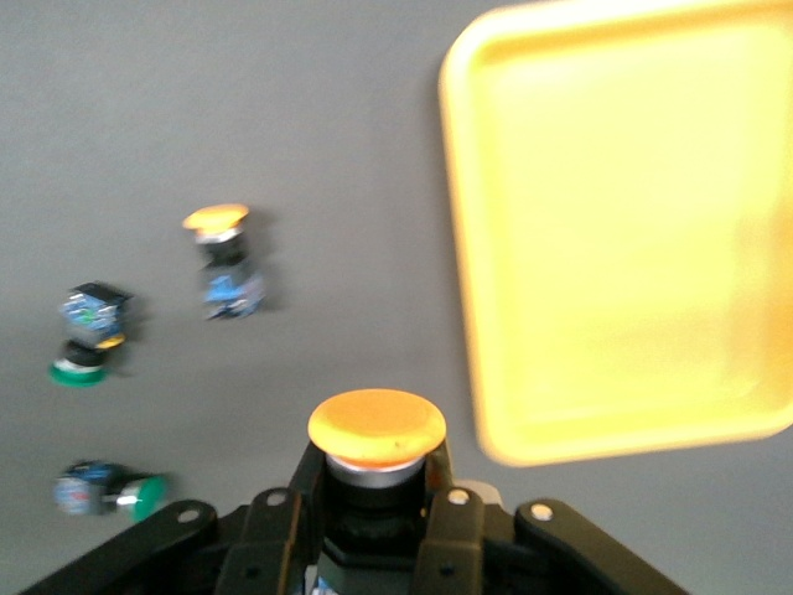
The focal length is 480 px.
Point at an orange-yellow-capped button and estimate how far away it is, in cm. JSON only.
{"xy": [376, 428], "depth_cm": 13.5}
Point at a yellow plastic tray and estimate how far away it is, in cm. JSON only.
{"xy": [617, 133], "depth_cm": 34.1}
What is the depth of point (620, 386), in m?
0.404
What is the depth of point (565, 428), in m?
0.407
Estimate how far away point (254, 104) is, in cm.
34.0
